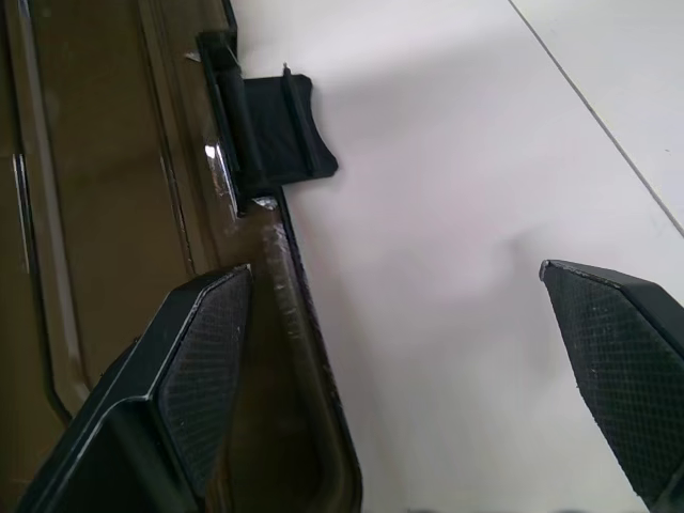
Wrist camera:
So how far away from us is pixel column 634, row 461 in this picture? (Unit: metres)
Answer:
0.07m.
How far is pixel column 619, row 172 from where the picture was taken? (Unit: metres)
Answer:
0.15m.
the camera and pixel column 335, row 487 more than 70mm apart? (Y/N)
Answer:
Y.
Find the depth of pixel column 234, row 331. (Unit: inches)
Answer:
3in.
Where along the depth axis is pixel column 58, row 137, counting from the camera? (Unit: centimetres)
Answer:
11cm.
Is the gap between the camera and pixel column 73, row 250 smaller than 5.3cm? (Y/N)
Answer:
N.
